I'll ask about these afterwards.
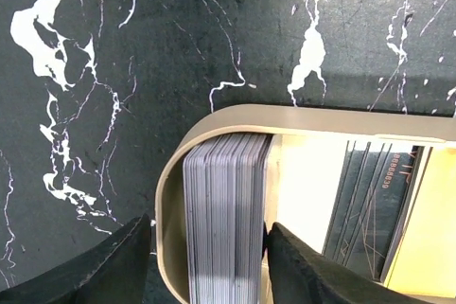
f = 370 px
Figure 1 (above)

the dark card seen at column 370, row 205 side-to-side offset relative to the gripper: right by 8.2 cm
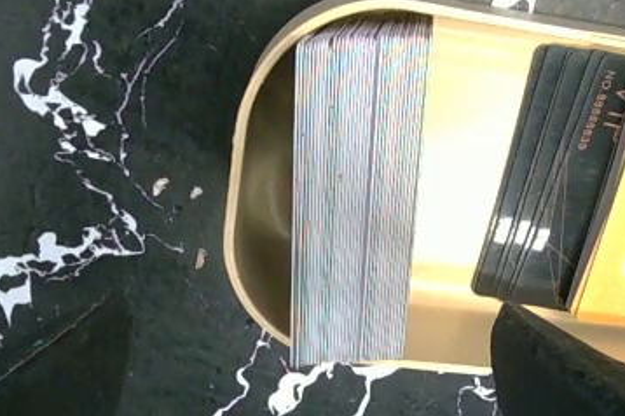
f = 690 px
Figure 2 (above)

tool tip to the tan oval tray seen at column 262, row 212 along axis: 5.7 cm
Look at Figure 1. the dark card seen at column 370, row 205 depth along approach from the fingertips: 2.9 cm
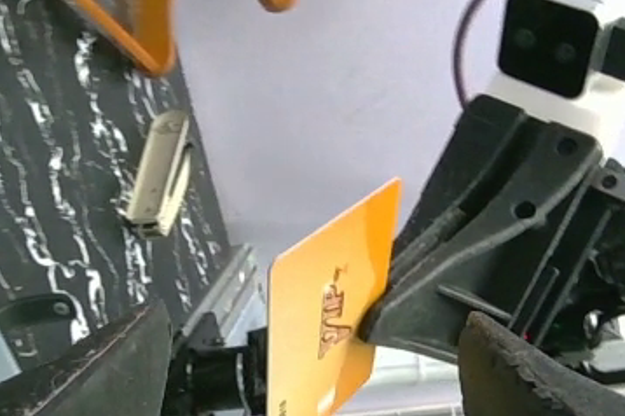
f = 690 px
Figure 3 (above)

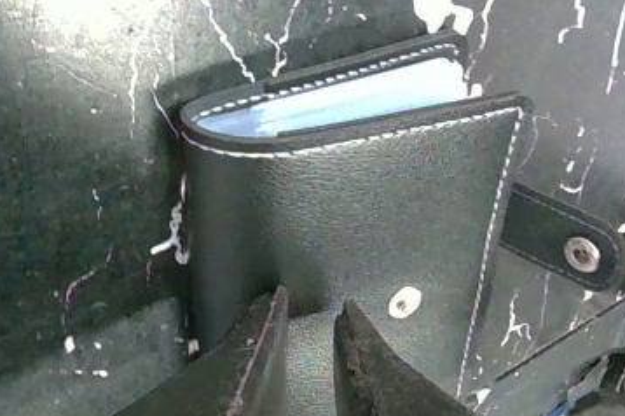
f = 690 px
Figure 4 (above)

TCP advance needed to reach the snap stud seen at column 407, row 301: 1.2 cm
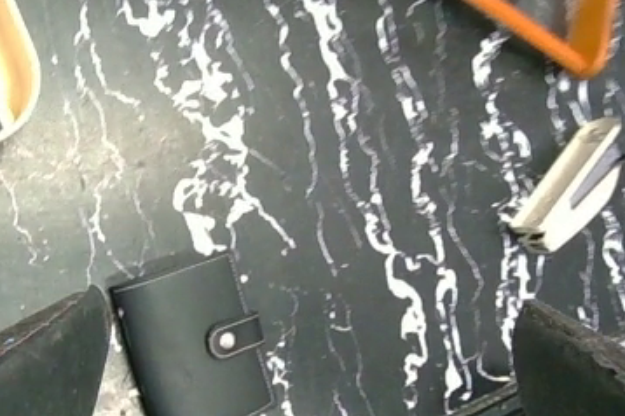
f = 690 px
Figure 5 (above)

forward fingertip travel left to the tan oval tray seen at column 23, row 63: 20.9 cm
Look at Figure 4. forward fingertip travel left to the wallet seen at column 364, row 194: 1.4 cm
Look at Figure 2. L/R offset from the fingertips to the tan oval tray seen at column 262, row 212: left by 1.5 cm
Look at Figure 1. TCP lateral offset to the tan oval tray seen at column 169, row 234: left by 1.6 cm
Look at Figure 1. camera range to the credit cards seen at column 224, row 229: 13.4 cm
